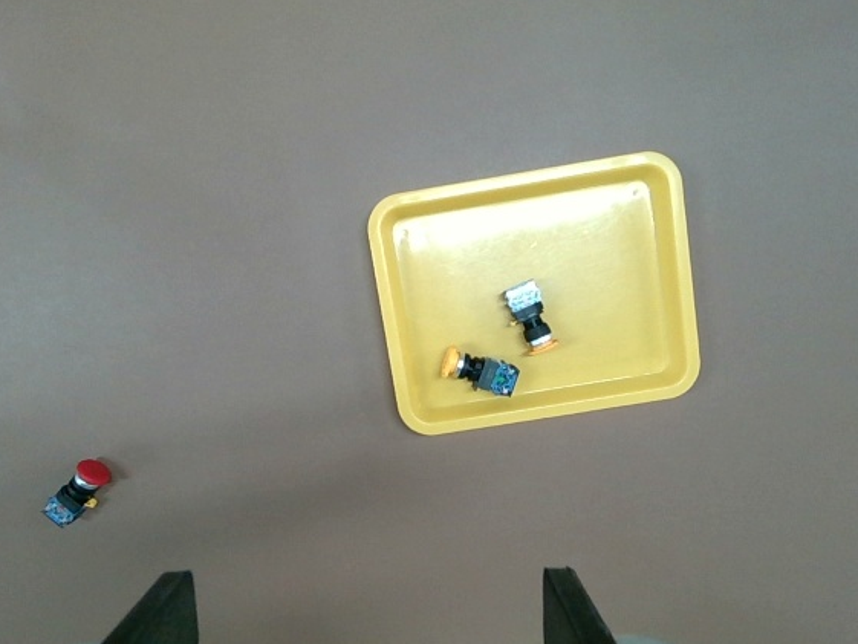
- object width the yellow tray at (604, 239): 33 centimeters
